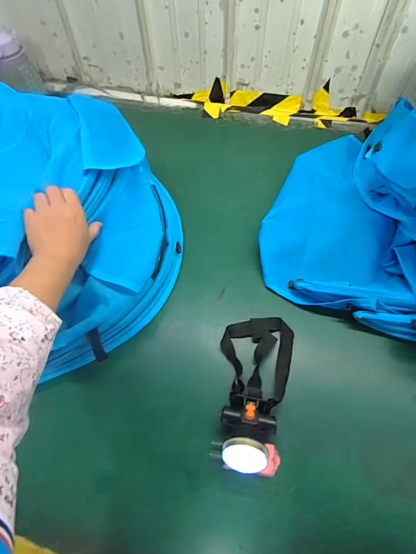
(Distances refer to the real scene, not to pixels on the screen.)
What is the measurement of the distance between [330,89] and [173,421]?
837 mm

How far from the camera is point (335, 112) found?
2.653 feet

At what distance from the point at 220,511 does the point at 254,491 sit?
0.049 meters

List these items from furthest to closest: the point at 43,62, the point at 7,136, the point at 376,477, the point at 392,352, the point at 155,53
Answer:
the point at 43,62 > the point at 155,53 > the point at 7,136 > the point at 392,352 > the point at 376,477

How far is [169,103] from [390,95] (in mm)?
562

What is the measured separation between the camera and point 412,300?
1.570 feet

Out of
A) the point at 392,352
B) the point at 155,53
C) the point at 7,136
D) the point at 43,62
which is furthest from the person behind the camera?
the point at 43,62

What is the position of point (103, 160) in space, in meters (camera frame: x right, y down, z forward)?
(-0.170, -0.189, 0.499)

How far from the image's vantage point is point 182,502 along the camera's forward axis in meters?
0.392

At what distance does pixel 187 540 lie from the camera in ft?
1.216

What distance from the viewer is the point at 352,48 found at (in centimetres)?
69.4

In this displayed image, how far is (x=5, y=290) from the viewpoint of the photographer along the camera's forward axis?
33.7 centimetres

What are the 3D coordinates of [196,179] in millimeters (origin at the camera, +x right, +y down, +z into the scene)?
(-26, -221, 696)

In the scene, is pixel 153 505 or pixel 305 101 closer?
pixel 153 505

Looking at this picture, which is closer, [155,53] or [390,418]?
[390,418]

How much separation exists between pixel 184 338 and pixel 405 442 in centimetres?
33.9

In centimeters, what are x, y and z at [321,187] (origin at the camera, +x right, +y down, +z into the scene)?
(23.8, -18.8, 64.5)

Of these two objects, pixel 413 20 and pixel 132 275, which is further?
pixel 413 20

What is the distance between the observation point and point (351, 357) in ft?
1.583

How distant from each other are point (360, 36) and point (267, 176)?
359 mm

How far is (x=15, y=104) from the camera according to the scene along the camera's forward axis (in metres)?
0.597

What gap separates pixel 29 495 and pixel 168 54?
3.112ft

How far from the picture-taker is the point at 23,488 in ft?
1.265
